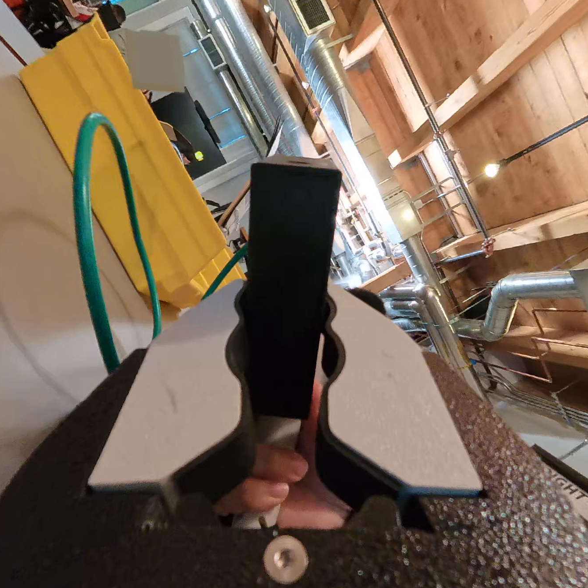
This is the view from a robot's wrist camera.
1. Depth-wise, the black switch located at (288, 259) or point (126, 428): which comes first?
The closer one is point (126, 428).
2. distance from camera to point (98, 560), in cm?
Close to 4.6 cm.
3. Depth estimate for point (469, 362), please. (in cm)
About 375.8 cm from the camera.
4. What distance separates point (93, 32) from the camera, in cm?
Looks like 38.0 cm.
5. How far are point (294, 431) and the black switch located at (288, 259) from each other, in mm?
Approximately 122 mm.
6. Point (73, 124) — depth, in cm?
Close to 37.3 cm.
